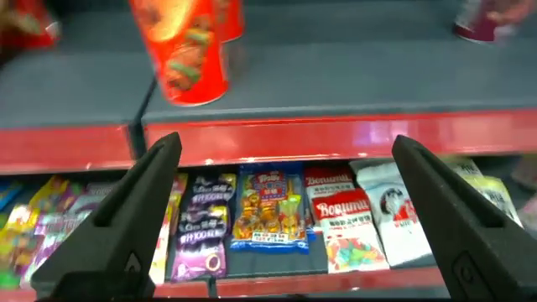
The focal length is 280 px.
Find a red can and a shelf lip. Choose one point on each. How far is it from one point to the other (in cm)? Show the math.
Red can: pixel (478, 28), depth ~ 33.9 cm
Shelf lip: pixel (474, 132), depth ~ 25.5 cm
Difference in the image plane ~ 15.2 cm
Depth difference = 33.9 - 25.5 = 8.4 cm
Total distance = sqrt(difference in the image plane**2 + depth difference**2) = sqrt(15.2**2 + 8.4**2) = 17.4 cm
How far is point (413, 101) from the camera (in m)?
0.258
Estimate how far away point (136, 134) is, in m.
0.252
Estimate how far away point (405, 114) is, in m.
0.251
